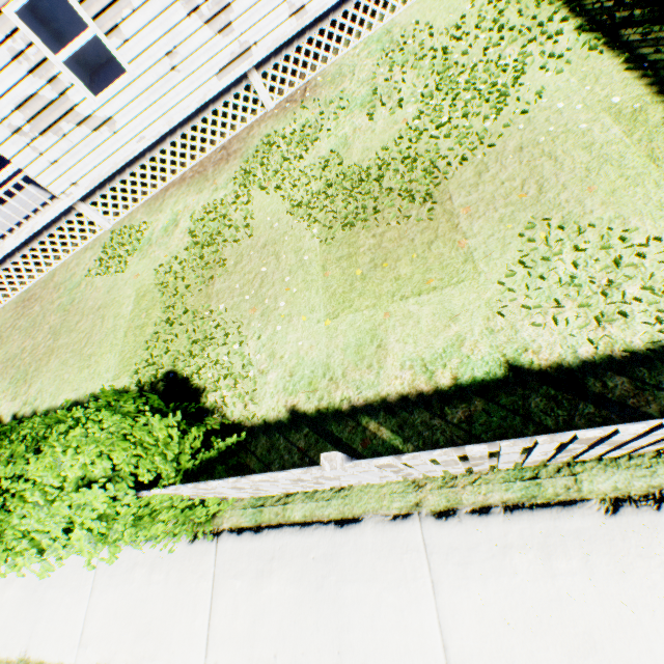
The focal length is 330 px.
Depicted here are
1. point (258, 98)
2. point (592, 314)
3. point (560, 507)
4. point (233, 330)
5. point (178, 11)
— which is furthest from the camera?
point (258, 98)

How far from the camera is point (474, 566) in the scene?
2.68 metres

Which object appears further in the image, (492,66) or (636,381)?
(492,66)

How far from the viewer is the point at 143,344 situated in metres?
5.79

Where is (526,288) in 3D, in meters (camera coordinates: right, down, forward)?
(2.11, -0.47, 3.60)

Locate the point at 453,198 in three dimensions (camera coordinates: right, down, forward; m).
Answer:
(1.67, -1.82, 4.54)

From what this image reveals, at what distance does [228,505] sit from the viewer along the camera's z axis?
148 inches

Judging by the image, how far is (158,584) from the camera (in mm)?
3658

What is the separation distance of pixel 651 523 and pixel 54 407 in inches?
322

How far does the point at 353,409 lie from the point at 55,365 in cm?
641

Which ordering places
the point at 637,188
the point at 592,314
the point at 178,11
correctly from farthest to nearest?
the point at 178,11, the point at 637,188, the point at 592,314

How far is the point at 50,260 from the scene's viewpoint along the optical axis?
855 centimetres

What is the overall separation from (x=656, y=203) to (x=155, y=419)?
5.39 metres

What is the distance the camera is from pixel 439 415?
338cm

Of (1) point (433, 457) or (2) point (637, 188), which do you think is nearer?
(1) point (433, 457)

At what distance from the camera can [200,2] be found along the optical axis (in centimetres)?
614

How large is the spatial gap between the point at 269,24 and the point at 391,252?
596 centimetres

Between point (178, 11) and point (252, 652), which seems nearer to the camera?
point (252, 652)

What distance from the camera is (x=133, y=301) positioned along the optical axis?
21.4 ft

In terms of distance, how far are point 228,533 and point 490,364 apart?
3.32 m

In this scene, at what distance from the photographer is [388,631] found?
2713 millimetres

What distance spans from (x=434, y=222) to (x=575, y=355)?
236cm

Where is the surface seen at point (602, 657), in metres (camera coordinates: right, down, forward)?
(1.81, 2.17, 2.22)
